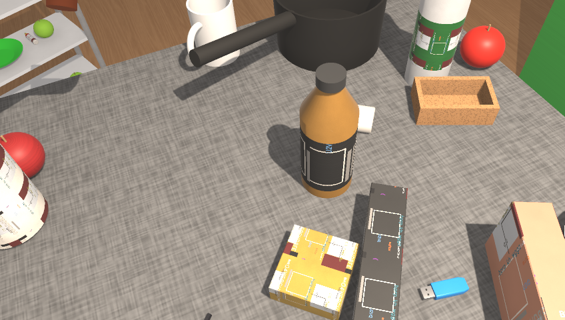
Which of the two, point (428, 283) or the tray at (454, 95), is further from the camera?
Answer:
the tray at (454, 95)
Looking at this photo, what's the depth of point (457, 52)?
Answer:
~712 millimetres
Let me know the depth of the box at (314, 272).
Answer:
~467 millimetres
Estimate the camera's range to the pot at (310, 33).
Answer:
~646 millimetres
